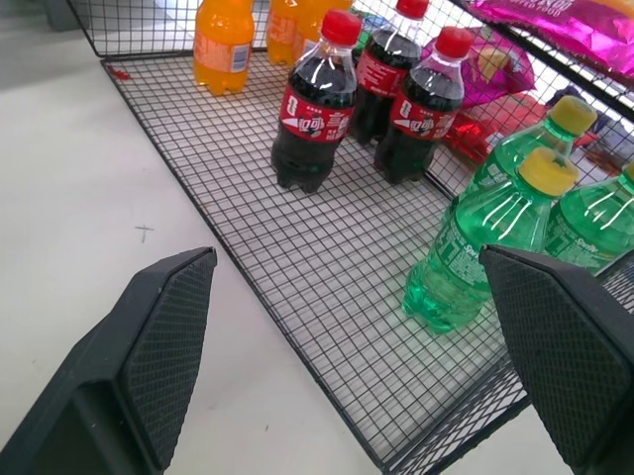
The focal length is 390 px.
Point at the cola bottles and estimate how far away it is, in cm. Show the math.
Position in the image: (314, 103)
Edge pixels: (284, 91), (353, 109)
Size in pixels = √((353 - 284)² + (109 - 91)²) = 71 px
Physical size ≈ 5.9 cm
Distance = focal length × physical size / size in pixels = 390 × 5.9 / 71 = 32.4 cm
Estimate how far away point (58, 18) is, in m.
0.436
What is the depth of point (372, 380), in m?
0.280
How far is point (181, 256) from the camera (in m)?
0.089
